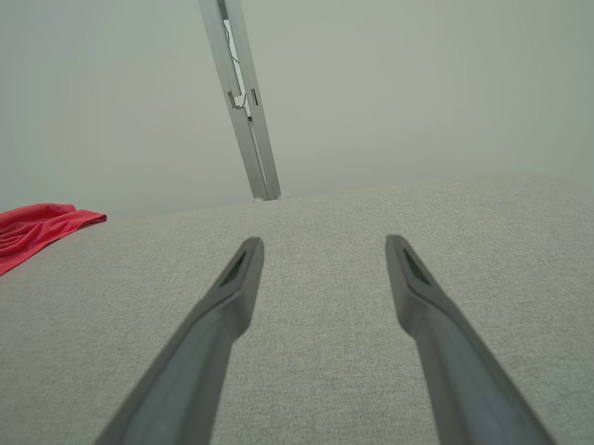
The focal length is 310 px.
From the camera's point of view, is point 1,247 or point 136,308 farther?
point 1,247

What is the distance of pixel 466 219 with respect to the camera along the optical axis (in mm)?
348

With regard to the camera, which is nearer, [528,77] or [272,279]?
[272,279]

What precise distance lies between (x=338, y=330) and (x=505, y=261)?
0.577 ft

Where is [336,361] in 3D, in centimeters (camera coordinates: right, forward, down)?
(2.9, 22.3, 10.2)

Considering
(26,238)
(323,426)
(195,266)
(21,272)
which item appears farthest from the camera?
(26,238)

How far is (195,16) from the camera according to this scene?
0.61 m

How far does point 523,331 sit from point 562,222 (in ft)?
0.60

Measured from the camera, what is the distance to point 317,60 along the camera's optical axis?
0.64 meters

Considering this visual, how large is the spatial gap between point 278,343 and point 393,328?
0.09m

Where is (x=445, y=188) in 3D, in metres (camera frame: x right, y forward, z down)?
(0.215, 0.432, -0.050)

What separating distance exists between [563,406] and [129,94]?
0.86 metres

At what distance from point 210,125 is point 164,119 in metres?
0.11

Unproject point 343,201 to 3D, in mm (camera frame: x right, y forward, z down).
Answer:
(68, 442, -31)

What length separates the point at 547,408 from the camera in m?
0.17

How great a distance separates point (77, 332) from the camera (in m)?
0.29

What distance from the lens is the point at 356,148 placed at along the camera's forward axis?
72.4 cm

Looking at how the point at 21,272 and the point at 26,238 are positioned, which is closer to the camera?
the point at 21,272

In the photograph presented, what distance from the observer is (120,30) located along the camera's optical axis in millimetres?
635

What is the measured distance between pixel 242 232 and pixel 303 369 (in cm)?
21.2

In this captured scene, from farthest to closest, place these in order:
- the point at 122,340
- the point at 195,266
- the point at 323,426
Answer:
the point at 195,266 > the point at 122,340 > the point at 323,426

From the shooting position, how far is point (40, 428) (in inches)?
8.67

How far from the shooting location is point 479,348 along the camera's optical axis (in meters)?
0.06
